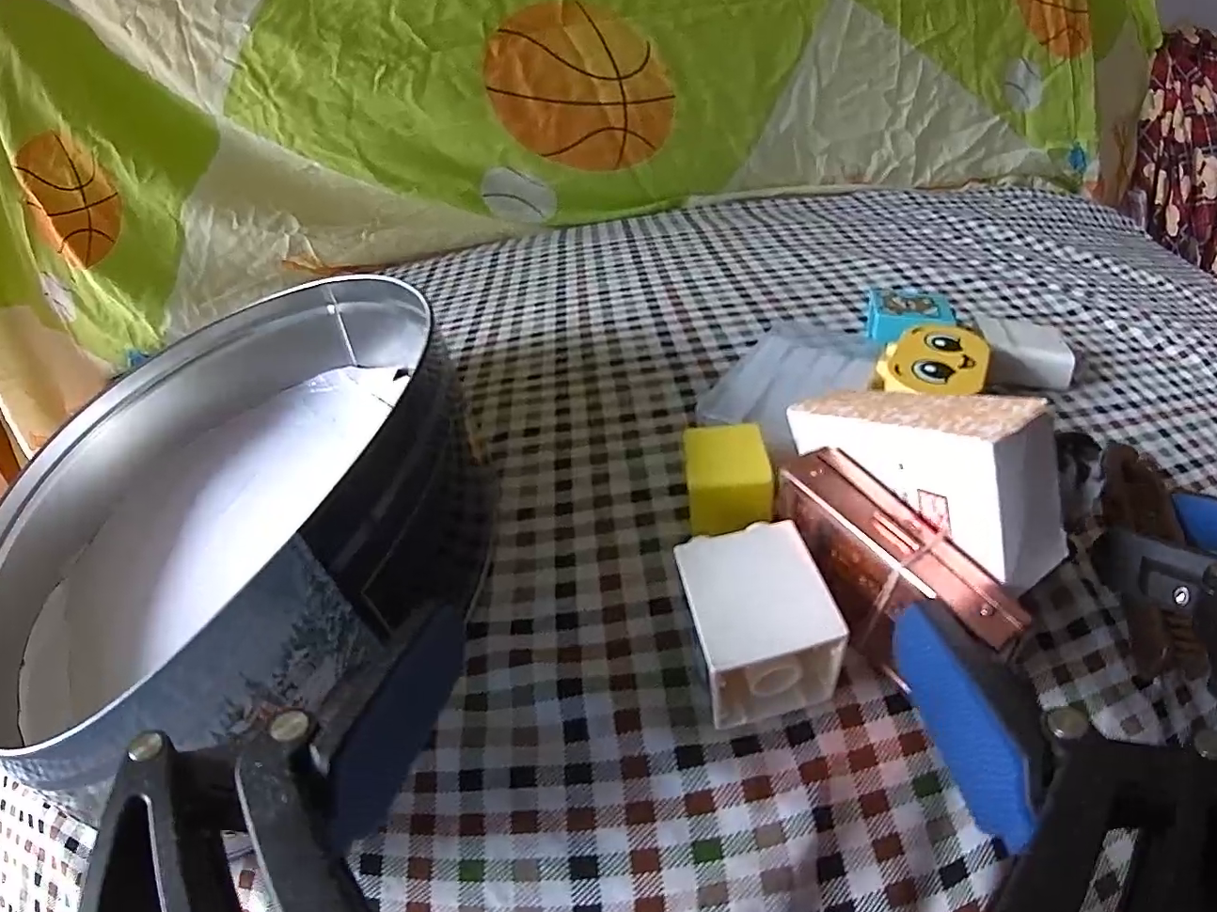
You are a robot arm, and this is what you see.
Q1. Does a rightward nudge carry the copper-coloured case at <891, 547> toward the centre or away from the centre of the image?
A1. away from the centre

Q2. Should a person facing the camera turn right to look at the white box at <956, 472>?
A2. no

